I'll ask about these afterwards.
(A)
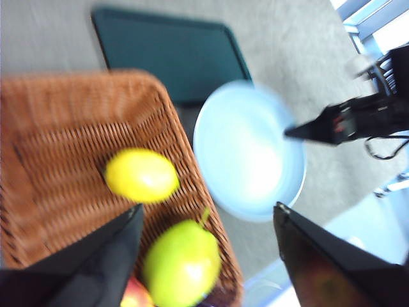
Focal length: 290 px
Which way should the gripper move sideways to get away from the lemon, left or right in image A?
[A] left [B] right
B
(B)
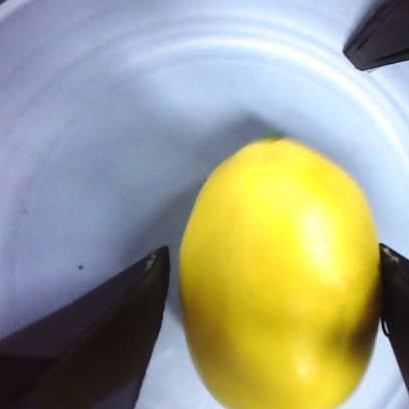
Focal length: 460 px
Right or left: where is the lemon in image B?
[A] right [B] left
A
